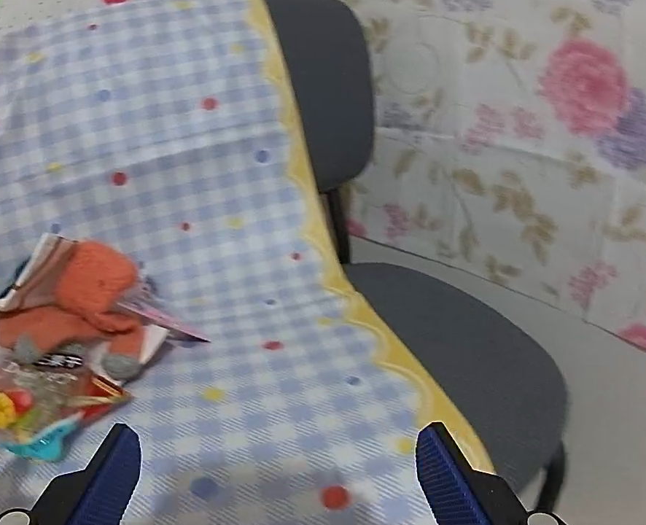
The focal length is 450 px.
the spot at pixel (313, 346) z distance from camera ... 361 mm.
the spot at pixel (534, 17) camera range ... 428 mm.
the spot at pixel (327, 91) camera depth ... 508 mm.
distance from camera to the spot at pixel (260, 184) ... 494 mm.
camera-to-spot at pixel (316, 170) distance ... 517 mm.
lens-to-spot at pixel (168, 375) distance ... 321 mm.
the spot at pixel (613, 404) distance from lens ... 476 mm.
